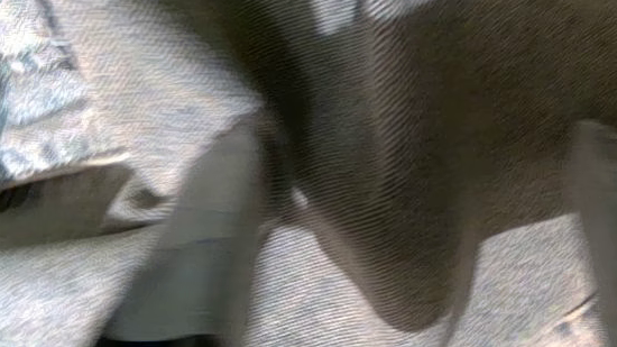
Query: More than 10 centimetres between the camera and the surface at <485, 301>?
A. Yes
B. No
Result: A. Yes
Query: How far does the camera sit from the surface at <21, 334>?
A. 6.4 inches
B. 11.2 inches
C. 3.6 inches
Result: A. 6.4 inches
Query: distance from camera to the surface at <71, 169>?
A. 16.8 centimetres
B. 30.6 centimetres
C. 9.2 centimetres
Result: A. 16.8 centimetres
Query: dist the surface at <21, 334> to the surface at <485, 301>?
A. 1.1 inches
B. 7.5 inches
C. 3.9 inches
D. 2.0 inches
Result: C. 3.9 inches
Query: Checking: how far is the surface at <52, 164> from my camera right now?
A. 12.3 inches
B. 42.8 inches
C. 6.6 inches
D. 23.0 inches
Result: C. 6.6 inches
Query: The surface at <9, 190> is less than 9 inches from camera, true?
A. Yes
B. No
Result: A. Yes
